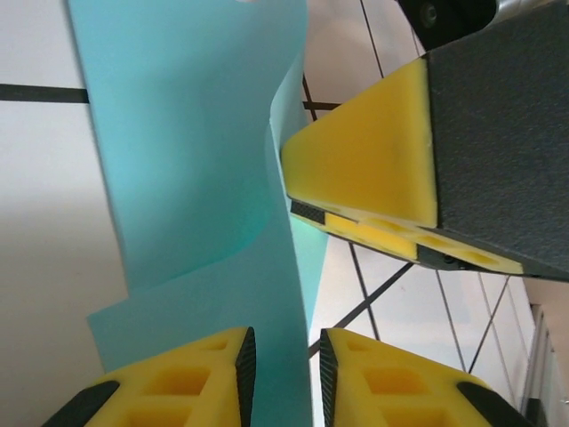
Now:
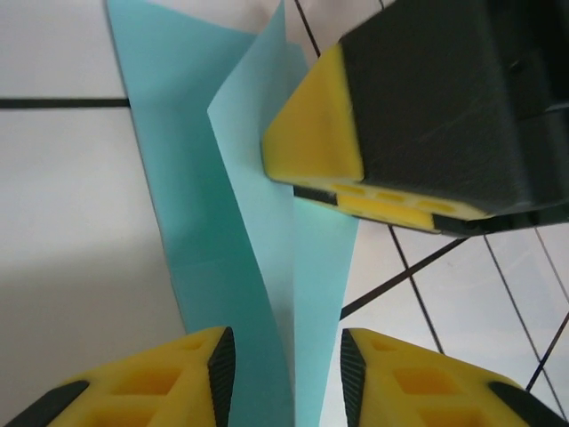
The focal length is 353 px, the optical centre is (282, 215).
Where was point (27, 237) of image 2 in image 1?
out of view
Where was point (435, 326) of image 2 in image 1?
hidden
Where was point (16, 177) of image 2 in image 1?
out of view
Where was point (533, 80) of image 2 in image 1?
out of view
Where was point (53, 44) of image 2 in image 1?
out of view
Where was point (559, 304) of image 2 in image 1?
[483, 316]
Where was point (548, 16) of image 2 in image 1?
out of view
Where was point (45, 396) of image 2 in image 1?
on the gripper
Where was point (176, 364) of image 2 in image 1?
on the gripper
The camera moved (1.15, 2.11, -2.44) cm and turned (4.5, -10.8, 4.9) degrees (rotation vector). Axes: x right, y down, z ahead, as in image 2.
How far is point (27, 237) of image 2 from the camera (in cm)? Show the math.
Match in image 1: out of view, so can't triangulate
Depth by eye ≈ 9.3 cm
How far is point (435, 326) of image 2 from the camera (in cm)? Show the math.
Match in image 1: hidden, so can't triangulate
Depth by eye ≈ 18.2 cm
